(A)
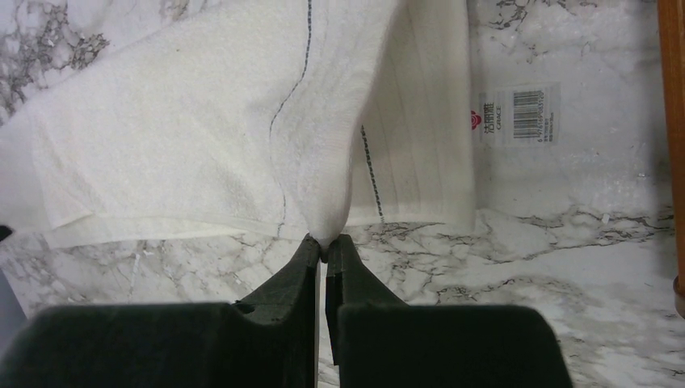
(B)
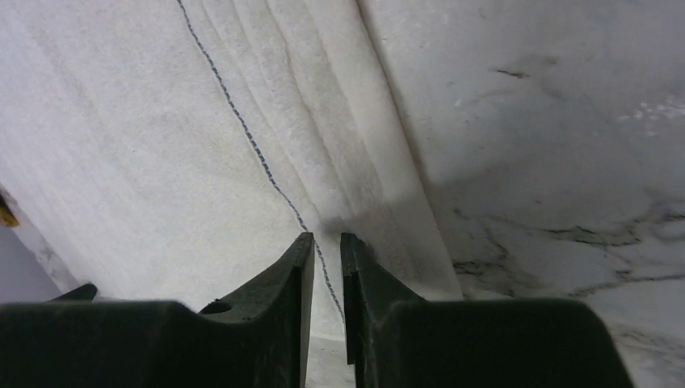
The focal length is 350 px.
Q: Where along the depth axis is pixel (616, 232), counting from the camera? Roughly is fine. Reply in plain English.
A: Pixel (616, 232) has a depth from the camera of 9cm.
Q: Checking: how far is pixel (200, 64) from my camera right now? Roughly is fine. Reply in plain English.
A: The camera sees pixel (200, 64) at a depth of 15cm.
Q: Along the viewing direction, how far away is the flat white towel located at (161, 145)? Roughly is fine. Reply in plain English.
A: The photo places the flat white towel located at (161, 145) at a depth of 20cm.
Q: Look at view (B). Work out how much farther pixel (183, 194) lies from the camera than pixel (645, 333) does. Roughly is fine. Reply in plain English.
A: Behind pixel (645, 333), at a greater camera distance, sits pixel (183, 194), by 11cm.
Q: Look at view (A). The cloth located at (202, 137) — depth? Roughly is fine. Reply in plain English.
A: Measured from the camera, the cloth located at (202, 137) is 27cm away.
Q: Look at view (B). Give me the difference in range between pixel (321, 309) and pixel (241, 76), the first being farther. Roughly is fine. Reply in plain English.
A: The depth offset of pixel (321, 309) relative to pixel (241, 76) is 5cm.
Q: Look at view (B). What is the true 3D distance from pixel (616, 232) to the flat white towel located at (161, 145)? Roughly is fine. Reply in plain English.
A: Straight-line distance, pixel (616, 232) to the flat white towel located at (161, 145): 21cm.
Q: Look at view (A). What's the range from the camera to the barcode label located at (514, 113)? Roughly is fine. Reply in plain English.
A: The estimated depth of the barcode label located at (514, 113) from the camera is 17cm.
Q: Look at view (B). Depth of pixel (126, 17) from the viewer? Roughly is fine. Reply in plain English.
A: The camera depth at pixel (126, 17) is 16cm.
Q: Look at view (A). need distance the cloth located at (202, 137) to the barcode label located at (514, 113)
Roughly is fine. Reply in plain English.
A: Taking depth into account, the cloth located at (202, 137) and the barcode label located at (514, 113) are 22cm apart.
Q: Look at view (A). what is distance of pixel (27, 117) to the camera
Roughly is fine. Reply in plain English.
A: Seen from the camera, pixel (27, 117) lies at a depth of 39cm.
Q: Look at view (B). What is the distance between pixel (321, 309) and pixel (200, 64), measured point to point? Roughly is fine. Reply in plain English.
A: The straight-line distance between pixel (321, 309) and pixel (200, 64) is 14cm.
